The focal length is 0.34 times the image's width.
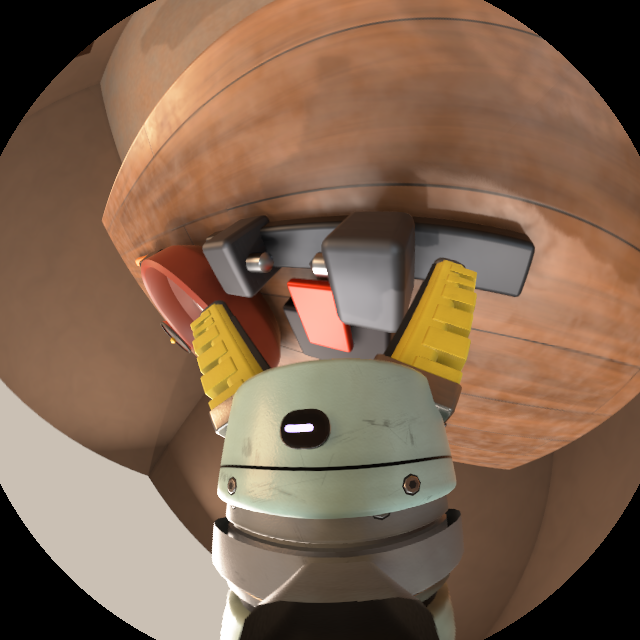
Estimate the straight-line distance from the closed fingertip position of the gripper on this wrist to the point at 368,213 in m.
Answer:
0.071

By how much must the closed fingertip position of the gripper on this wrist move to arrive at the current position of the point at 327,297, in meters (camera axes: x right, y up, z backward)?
(0.001, 0.006, -0.049)

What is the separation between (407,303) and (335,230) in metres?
0.068

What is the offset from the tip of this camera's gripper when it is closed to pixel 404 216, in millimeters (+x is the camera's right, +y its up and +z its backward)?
(50, 55, -4)

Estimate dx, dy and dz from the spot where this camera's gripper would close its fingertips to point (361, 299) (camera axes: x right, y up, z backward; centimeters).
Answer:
(2.1, 0.1, -1.4)

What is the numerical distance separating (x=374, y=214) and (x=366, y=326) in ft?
0.255

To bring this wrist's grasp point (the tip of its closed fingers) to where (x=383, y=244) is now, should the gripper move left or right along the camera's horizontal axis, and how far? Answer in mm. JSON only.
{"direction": "right", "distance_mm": 27}

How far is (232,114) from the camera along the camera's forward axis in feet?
0.433

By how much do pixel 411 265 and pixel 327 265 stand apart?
57 millimetres

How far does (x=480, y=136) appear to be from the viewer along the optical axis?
0.077 metres

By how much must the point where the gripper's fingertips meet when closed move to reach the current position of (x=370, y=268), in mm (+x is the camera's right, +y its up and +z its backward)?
(22, 16, 5)

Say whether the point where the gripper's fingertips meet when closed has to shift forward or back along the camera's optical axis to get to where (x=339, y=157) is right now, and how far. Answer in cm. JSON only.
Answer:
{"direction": "forward", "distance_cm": 2.1}

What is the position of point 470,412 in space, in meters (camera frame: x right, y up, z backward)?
(0.266, -0.164, -0.294)

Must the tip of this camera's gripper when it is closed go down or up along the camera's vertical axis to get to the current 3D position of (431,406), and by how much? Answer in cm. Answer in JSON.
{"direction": "down", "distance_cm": 3.2}

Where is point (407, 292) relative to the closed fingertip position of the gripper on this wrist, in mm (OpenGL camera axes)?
(51, 6, -12)

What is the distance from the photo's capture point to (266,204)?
20.4 centimetres

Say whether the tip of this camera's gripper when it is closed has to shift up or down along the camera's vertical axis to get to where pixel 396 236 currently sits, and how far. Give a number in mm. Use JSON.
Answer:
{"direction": "up", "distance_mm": 32}

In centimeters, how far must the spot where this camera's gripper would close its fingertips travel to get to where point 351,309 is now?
3.0

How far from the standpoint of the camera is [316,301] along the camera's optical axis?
0.176 metres

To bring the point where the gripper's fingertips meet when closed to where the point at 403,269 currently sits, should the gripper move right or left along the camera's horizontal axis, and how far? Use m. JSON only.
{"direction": "right", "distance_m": 0.040}
